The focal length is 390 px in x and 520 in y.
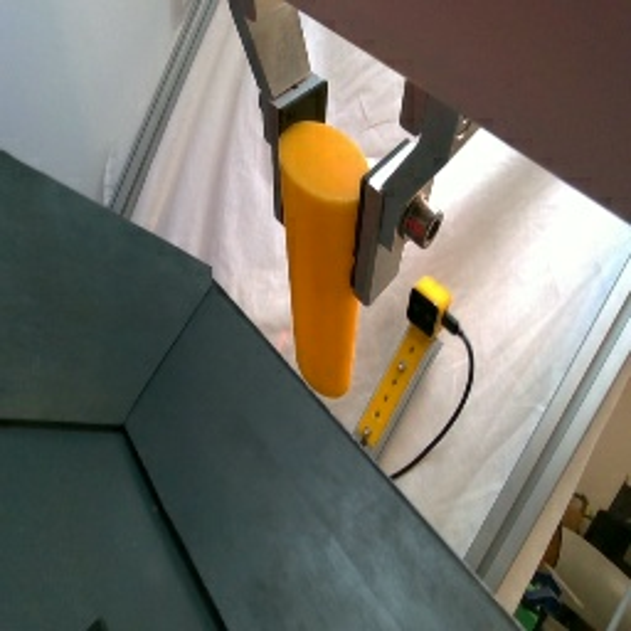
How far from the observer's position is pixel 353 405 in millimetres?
562

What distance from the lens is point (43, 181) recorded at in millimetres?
427

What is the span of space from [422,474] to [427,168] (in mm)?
463

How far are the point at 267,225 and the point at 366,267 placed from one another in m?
0.604

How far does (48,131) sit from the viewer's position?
33.00 inches

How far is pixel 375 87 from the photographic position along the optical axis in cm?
66.0

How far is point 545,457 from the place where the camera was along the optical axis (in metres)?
0.413

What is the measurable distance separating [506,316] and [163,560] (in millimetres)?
450

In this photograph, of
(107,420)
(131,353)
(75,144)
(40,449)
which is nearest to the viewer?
(40,449)

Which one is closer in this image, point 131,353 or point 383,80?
point 131,353

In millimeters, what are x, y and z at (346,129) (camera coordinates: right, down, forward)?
(67, -250, 678)

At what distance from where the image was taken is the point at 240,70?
2.696 ft

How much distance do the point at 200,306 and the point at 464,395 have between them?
0.388 metres

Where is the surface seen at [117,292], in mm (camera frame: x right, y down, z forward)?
(-241, -25, 485)

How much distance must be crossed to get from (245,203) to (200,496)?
17.62 inches

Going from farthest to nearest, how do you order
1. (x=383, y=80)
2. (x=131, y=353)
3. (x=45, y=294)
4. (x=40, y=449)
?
(x=383, y=80)
(x=131, y=353)
(x=45, y=294)
(x=40, y=449)

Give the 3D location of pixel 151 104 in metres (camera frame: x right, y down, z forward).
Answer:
(-0.380, -0.389, 0.930)

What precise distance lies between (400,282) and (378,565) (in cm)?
28.2

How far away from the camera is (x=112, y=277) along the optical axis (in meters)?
0.482

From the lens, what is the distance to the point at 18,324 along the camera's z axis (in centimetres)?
38.7

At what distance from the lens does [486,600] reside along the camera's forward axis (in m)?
0.366

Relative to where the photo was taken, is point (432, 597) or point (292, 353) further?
point (292, 353)

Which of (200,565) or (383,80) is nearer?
(200,565)
